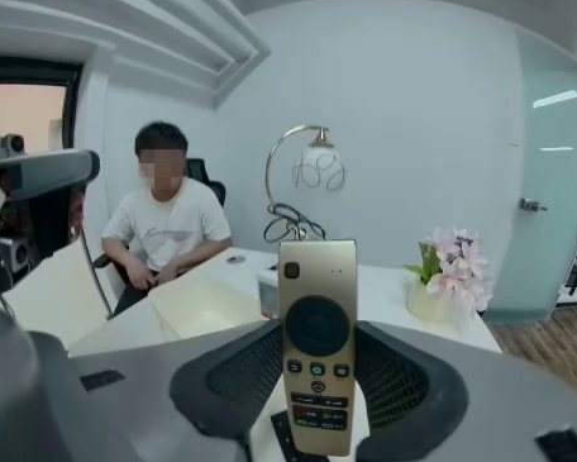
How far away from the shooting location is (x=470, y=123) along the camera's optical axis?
0.76m

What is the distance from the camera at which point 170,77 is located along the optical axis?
1030 mm

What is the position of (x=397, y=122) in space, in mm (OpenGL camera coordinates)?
(654, 679, -950)

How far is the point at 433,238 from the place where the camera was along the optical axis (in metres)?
0.32

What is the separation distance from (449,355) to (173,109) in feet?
5.47

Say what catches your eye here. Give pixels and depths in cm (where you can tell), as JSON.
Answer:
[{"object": "glass partition", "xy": [548, 186]}, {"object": "slim gold remote control", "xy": [318, 351], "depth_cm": 9.7}]

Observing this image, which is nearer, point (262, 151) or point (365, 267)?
point (365, 267)

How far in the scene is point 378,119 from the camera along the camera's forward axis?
99.3 centimetres

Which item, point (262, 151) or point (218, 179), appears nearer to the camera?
point (262, 151)

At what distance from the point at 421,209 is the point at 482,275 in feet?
3.15

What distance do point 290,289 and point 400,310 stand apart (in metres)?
0.39

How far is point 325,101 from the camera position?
109.2 centimetres

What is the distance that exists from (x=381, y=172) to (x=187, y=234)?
3.695ft

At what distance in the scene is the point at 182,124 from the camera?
1240mm

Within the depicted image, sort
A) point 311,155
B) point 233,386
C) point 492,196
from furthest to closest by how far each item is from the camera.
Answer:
point 492,196, point 311,155, point 233,386

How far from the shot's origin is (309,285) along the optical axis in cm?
10.1

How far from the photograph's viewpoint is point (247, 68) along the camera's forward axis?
1.24 meters

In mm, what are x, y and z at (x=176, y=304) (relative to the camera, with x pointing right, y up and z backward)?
(-208, -133, -324)
